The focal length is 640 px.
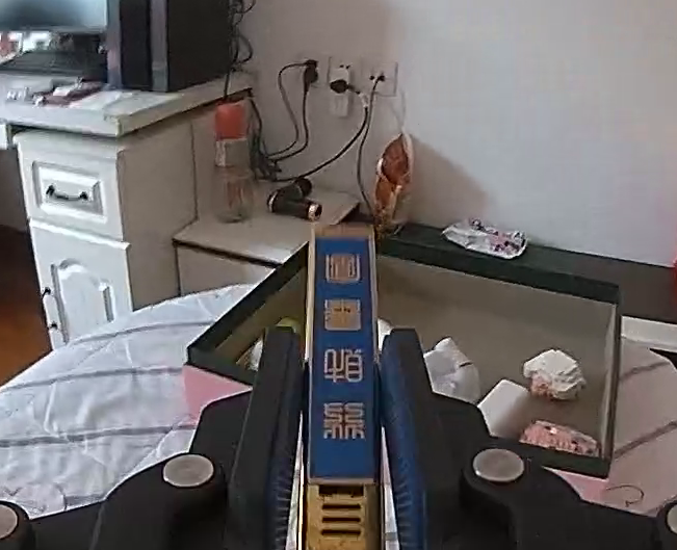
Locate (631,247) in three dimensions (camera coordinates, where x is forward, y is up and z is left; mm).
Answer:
(1394, 48, -686)

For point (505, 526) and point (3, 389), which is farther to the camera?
point (3, 389)

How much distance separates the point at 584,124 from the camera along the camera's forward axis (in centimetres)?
132.2

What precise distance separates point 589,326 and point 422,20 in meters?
1.03

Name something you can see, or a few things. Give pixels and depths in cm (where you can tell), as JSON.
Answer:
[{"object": "open box", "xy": [610, 370]}, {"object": "narrow blue box", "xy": [341, 391], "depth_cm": 10.0}]

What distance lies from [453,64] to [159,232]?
0.75 metres

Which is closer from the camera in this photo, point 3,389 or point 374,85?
point 3,389

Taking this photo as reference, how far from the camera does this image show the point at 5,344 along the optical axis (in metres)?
1.64

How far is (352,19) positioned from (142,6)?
488 mm

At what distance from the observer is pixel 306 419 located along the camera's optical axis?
0.324 feet

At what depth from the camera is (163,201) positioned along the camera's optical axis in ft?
4.29

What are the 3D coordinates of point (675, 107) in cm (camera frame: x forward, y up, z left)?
(123.4, 34.6, -74.2)

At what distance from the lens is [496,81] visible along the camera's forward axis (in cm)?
135.5

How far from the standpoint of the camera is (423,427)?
0.281 feet

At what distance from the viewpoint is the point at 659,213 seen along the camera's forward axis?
1338 mm

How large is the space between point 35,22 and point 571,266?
1.55 metres

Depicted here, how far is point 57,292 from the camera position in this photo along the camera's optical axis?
136.1cm
